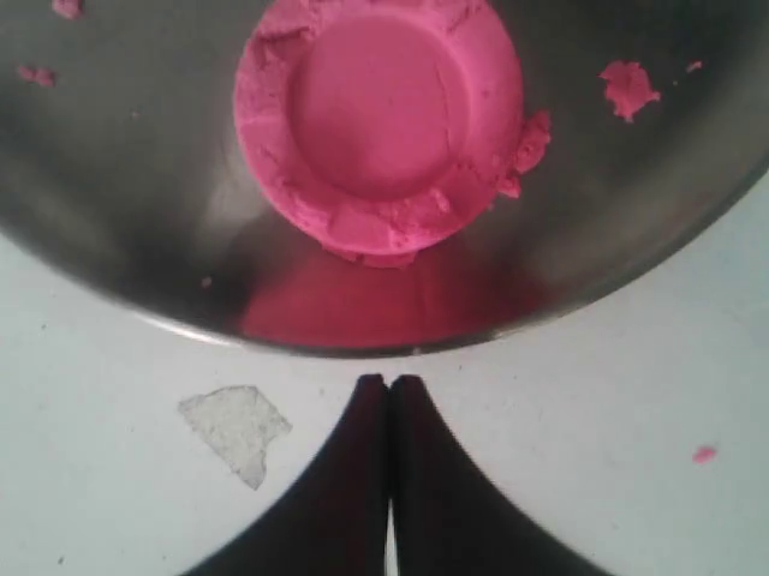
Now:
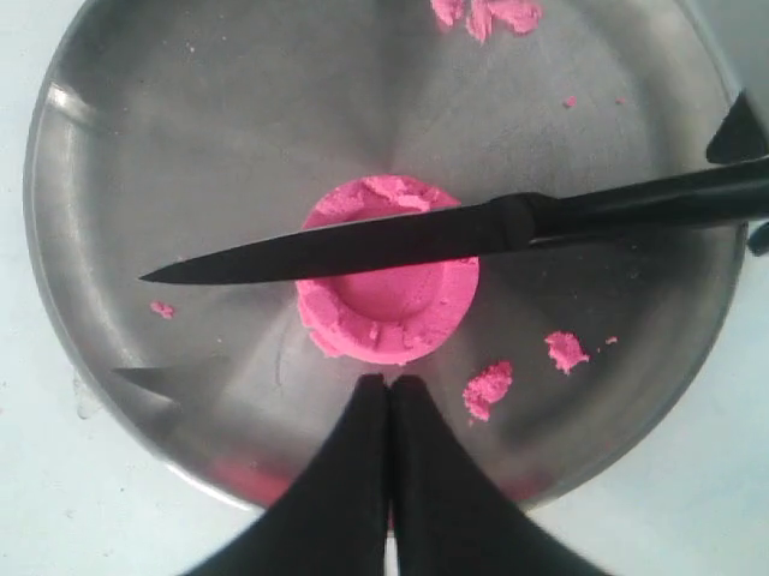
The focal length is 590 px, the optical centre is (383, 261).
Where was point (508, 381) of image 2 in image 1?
[546, 139]
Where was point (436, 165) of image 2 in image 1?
out of view
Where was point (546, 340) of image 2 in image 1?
[601, 75]
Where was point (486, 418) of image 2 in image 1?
[515, 194]
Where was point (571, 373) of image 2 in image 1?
[634, 121]
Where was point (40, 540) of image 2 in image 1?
out of view
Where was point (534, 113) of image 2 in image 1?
out of view
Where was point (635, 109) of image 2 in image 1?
out of view
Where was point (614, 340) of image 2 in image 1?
[698, 65]
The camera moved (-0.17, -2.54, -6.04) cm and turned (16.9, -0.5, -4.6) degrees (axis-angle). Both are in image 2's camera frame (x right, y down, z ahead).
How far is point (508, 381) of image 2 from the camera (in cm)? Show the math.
In image 1: (546, 139)
Lens distortion: small
Without the rotation = (546, 139) rotated by (-16.9, 0.5, 4.6) degrees = (552, 328)
Disparity in y = 328 − 381 = -53 px
Pixels from centre = 328 − 261 = 67 px
Depth = (focal length × move down − pixels from centre × move ahead) ÷ disparity = (590 × (-2.54) − 67 × (-6.04)) ÷ (-53) = (-1498.6 − (-404.68)) ÷ (-53) = -1093.92 ÷ (-53) = 20.6 cm
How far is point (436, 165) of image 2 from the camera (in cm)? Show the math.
In image 1: out of view, so can't triangulate
Estimated depth ≈ 23.1 cm
